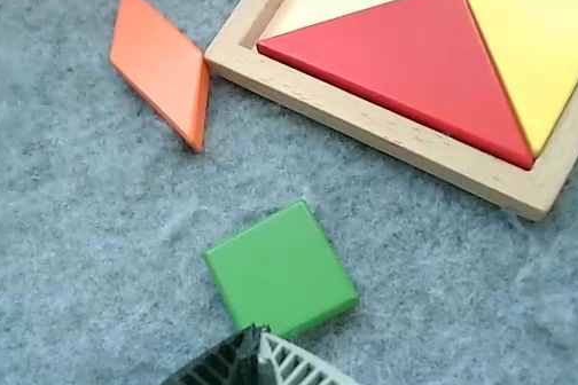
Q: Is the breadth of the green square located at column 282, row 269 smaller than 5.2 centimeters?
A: yes
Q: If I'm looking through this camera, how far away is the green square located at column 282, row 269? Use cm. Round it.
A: 15
